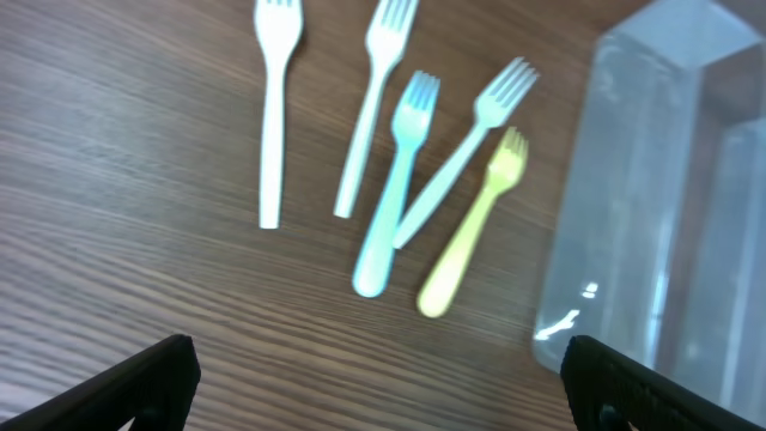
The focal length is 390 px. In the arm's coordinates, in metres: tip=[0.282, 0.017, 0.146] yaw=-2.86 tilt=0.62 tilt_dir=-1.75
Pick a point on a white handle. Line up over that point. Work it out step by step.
White handle: at (432, 195)
Where the gripper would land: (305, 289)
Error right in the picture ≈ 0.087 m
Error up in the picture ≈ 0.064 m
Picture right, in the arm's axes = (cos(yaw), sin(yaw)) = (cos(-2.86), sin(-2.86)) = (-0.961, -0.278)
Picture up, in the arm's axes = (-sin(yaw), cos(yaw)) = (0.278, -0.961)
Move = error right · picture right + error up · picture up = 0.087 · (-0.961, -0.278) + 0.064 · (0.278, -0.961) = (-0.066, -0.086) m
Target = tip + move = (0.282, 0.017) + (-0.066, -0.086) = (0.216, -0.069) m
Length of the move = √((-0.066)² + (-0.086)²) = 0.108 m
Lined up before moving (within 0.02 m)? 0.108 ≥ 0.02, so no
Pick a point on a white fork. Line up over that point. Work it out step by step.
White fork: at (387, 34)
Where the gripper would land: (305, 289)
Error right in the picture ≈ 0.053 m
Error up in the picture ≈ 0.178 m
Picture right, in the arm's axes = (cos(yaw), sin(yaw)) = (cos(-2.86), sin(-2.86)) = (-0.961, -0.278)
Picture up, in the arm's axes = (-sin(yaw), cos(yaw)) = (0.278, -0.961)
Move = error right · picture right + error up · picture up = 0.053 · (-0.961, -0.278) + 0.178 · (0.278, -0.961) = (-0.001, -0.186) m
Target = tip + move = (0.282, 0.017) + (-0.001, -0.186) = (0.281, -0.169) m
Length of the move = √((-0.001)² + (-0.186)²) = 0.186 m
Lined up before moving (within 0.02 m)? 0.186 ≥ 0.02, so no
